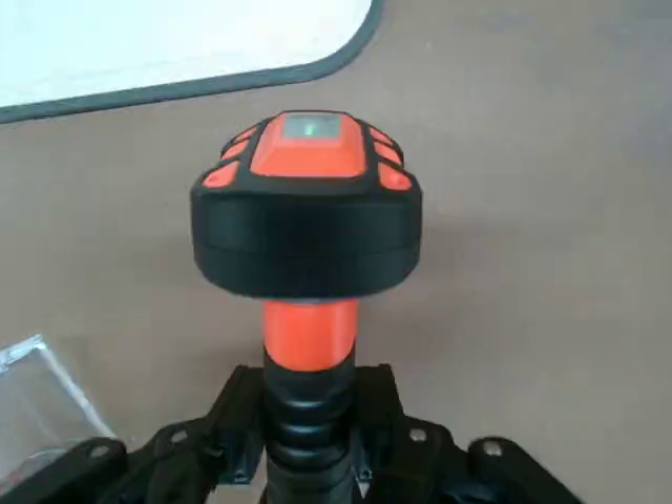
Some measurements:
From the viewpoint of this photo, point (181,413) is 24 centimeters away.
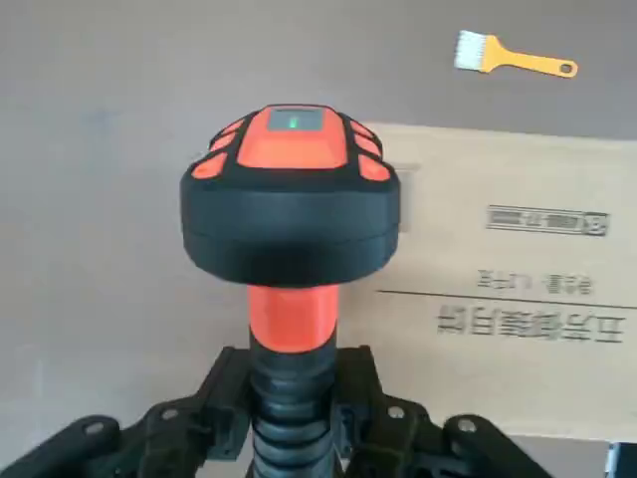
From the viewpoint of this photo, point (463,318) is 24 centimeters away.
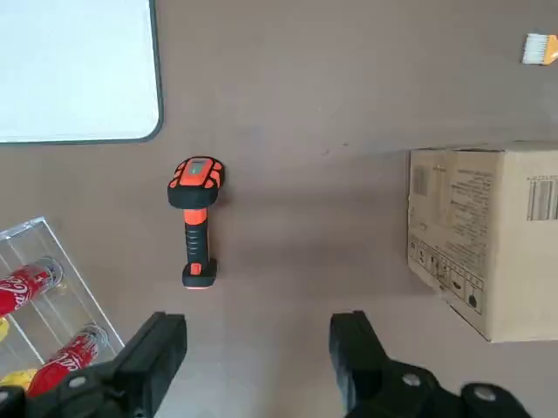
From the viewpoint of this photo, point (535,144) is 38 centimeters away.
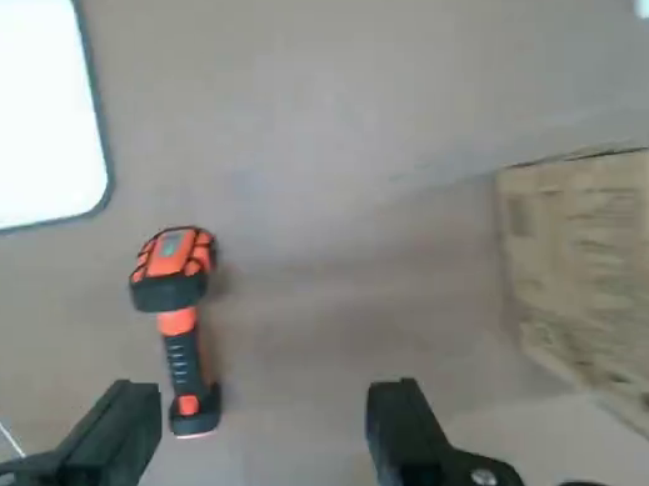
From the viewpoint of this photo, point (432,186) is 51 centimeters away.
